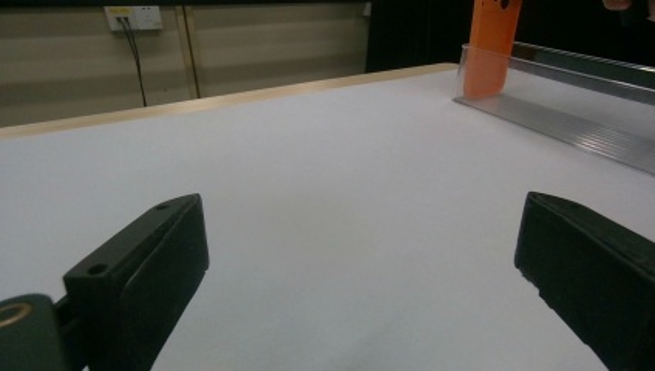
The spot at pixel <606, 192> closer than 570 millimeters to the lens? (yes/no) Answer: yes
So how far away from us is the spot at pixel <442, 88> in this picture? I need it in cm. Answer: 50.7 centimeters
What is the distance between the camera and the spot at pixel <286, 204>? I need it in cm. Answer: 25.1 centimeters
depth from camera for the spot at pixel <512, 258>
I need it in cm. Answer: 21.5 centimeters
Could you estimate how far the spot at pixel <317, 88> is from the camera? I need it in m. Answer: 0.539 meters
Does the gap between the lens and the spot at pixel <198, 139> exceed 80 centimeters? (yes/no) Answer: no
